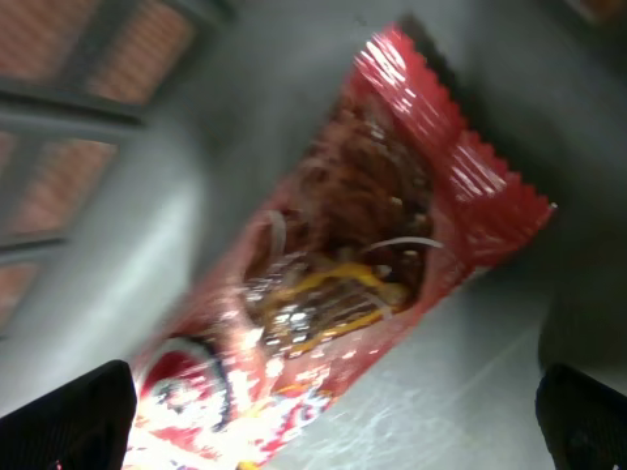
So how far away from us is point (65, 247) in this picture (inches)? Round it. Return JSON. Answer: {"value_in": 4}
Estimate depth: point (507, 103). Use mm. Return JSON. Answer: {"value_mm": 85}
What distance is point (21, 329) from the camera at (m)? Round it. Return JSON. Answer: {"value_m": 0.12}
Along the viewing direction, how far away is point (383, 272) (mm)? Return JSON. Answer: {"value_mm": 88}
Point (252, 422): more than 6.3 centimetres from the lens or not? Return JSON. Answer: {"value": true}
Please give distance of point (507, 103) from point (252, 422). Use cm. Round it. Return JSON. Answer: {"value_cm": 9}
